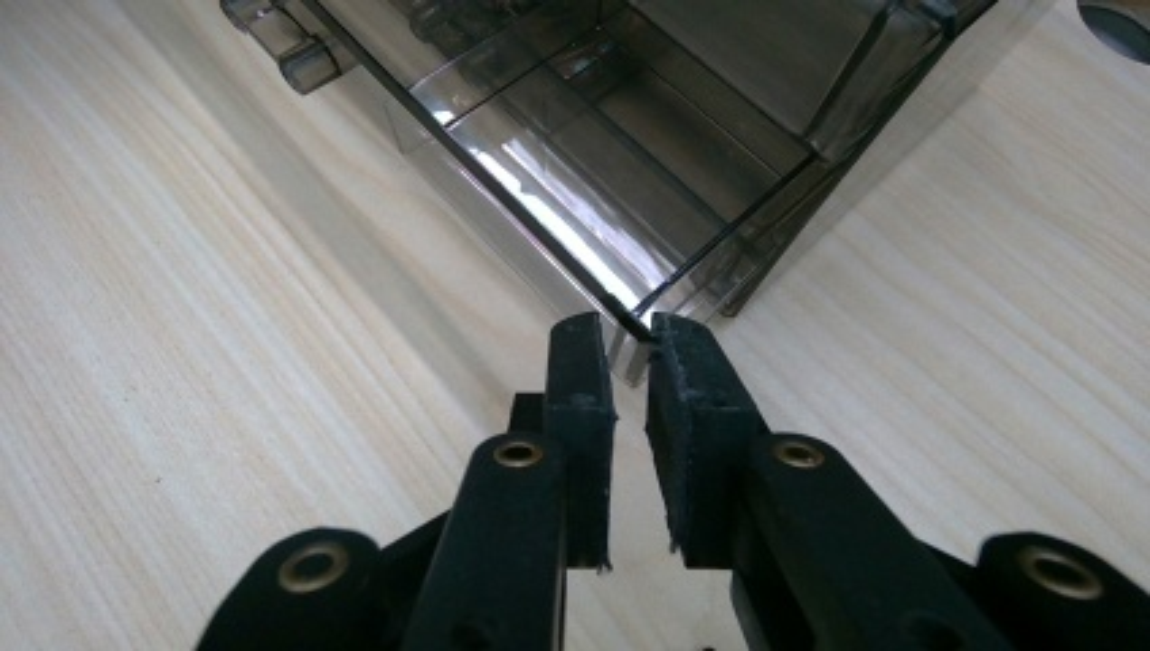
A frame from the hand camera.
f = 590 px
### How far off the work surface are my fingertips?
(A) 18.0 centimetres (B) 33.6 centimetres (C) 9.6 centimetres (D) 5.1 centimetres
(D)

